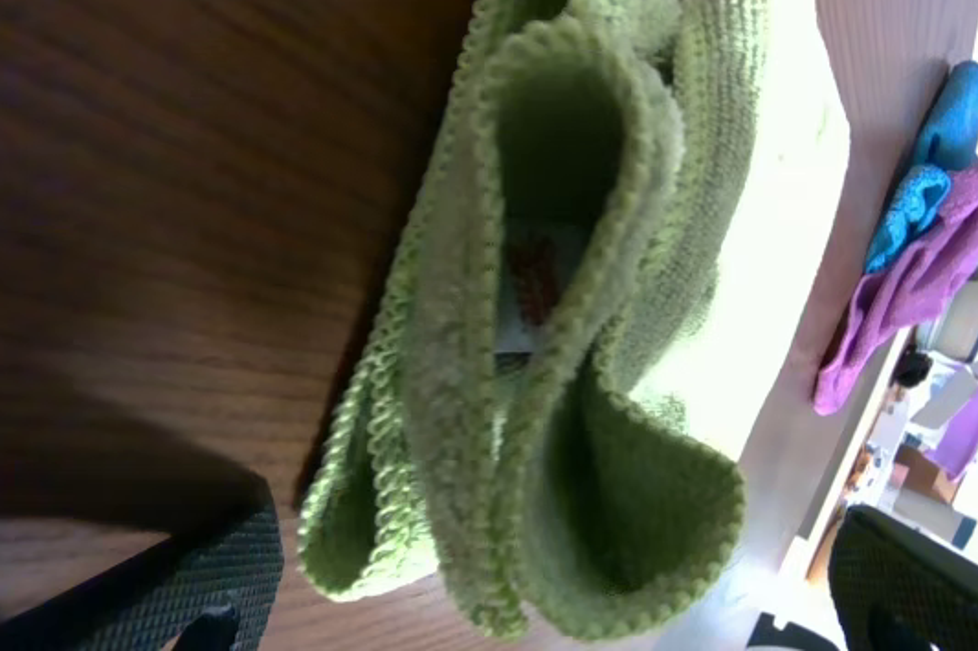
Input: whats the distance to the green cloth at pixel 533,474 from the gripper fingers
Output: 0.027 m
